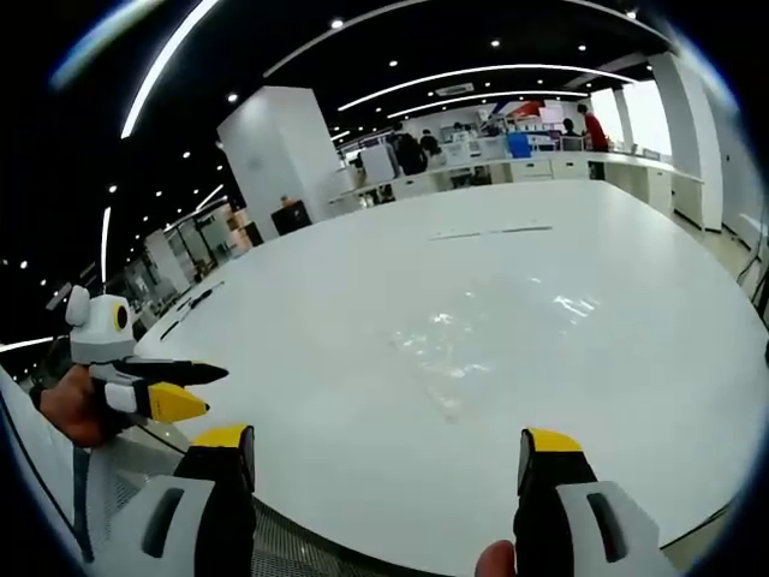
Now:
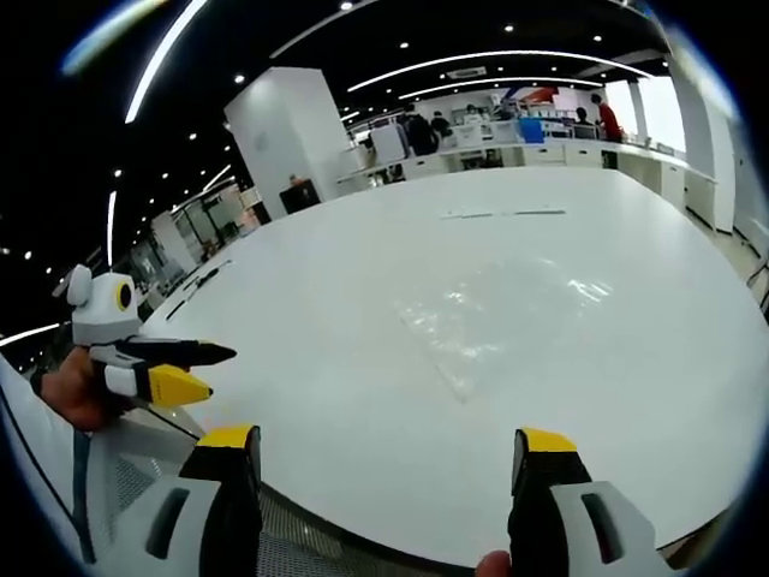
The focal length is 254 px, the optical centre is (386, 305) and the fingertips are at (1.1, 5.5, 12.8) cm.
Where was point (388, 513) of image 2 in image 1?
[381, 529]
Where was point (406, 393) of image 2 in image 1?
[396, 414]
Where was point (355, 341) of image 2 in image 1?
[345, 364]
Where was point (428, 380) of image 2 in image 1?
[417, 401]
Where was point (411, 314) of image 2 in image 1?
[400, 336]
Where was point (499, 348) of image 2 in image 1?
[487, 366]
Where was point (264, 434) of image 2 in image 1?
[258, 435]
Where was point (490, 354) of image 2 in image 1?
[478, 374]
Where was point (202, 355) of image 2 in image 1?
[196, 374]
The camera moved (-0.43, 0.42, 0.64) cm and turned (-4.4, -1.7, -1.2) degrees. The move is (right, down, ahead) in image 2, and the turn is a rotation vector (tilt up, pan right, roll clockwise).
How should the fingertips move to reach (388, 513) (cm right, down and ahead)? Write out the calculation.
In image 1: (381, 529)
Lens distortion: too large to triangulate
Depth ≈ 14.1 cm
Right of the camera ≈ 0.2 cm
Down from the camera ≈ 15.4 cm
Offset = (right, down, depth) − fingertips = (0.2, 15.4, 14.1) − (1.1, 5.5, 12.8) = (-0.9, 9.9, 1.3) cm
Would closing now pinch that exact spot? no
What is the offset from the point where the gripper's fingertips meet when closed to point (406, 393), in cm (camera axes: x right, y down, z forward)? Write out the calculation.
In image 1: (396, 414)
Lens distortion: small
With the camera's turn undone = (396, 414) rotated by (4.4, 1.7, 1.2) degrees = (401, 392)
Shift in x = 401 − 406 = -5 px, too small to triangulate
Depth ≈ 22.8 cm
Right of the camera ≈ 1.9 cm
Down from the camera ≈ 8.3 cm
Offset = (right, down, depth) − fingertips = (1.9, 8.3, 22.8) − (1.1, 5.5, 12.8) = (0.8, 2.8, 10.0) cm
Would closing now pinch that exact spot? no
